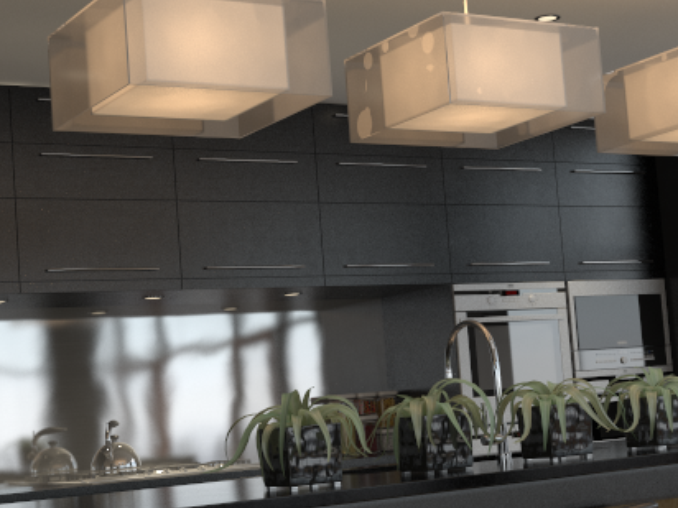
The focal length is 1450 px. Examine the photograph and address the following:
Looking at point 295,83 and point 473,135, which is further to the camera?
point 473,135

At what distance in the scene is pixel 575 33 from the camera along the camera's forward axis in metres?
4.14

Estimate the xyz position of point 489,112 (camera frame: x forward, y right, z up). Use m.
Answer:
(4.20, 0.44, 0.41)

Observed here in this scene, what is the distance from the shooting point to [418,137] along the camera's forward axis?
4.48 metres

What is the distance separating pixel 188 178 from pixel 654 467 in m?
3.37

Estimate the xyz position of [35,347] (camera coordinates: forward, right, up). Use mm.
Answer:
(6858, -1393, -435)

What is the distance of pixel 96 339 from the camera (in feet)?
23.0

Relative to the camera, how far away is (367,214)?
7.02 metres

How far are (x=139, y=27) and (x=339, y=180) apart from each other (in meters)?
3.52

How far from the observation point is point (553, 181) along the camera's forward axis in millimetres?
7601

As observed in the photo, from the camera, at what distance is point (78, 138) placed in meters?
6.36

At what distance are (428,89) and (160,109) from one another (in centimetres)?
72

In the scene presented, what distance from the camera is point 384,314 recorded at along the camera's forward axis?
777 cm

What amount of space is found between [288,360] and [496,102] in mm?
3706

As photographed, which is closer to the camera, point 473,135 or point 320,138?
point 473,135

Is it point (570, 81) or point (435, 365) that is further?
point (435, 365)

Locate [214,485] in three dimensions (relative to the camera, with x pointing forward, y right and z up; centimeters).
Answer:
(408, -34, -65)

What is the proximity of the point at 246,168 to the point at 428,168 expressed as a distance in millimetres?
1001

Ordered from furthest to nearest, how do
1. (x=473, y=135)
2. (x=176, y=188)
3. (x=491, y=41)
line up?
1. (x=176, y=188)
2. (x=473, y=135)
3. (x=491, y=41)

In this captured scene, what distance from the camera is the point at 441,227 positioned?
7.22 metres

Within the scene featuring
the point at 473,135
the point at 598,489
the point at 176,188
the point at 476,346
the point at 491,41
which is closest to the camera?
the point at 598,489

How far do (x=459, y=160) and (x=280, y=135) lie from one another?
1007mm

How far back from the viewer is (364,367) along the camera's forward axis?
7694 mm
